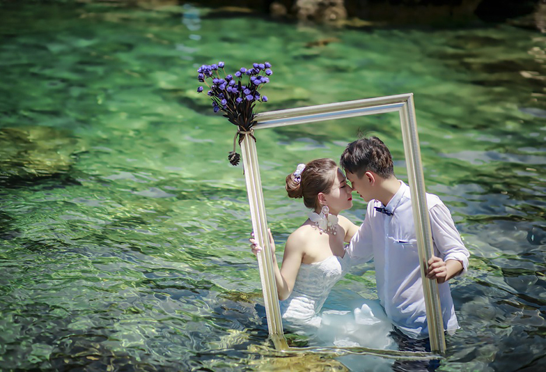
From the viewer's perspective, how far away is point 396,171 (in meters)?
4.96

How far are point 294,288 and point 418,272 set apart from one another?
2.54 ft

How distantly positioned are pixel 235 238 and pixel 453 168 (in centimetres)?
309

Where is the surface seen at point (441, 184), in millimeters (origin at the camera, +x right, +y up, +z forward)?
(1884, 12, 6508)

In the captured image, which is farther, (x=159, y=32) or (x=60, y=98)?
(x=159, y=32)

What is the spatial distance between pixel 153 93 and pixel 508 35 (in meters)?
7.54

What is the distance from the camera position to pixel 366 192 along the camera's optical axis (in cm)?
331

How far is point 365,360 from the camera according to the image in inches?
132

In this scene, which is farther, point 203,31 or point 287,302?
point 203,31

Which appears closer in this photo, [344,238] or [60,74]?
[344,238]

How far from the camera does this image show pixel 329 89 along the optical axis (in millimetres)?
9656

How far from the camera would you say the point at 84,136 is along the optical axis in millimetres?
7867

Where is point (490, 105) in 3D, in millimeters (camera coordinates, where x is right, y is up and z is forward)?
(3395, 1255, 9062)

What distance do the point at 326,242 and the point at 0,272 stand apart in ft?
8.09

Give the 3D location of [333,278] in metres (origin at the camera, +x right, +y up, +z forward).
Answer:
(0.38, -0.58, 3.62)

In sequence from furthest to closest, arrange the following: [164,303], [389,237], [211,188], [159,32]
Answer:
[159,32]
[211,188]
[164,303]
[389,237]

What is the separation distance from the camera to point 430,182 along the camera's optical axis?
6.57 metres

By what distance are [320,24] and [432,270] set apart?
10.7 metres

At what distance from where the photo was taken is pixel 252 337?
362 centimetres

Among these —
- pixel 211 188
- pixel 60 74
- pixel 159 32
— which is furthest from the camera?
pixel 159 32

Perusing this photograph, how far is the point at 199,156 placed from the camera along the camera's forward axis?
7402 mm

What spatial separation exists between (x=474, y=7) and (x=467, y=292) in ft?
37.1

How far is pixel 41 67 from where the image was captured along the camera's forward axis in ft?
33.6
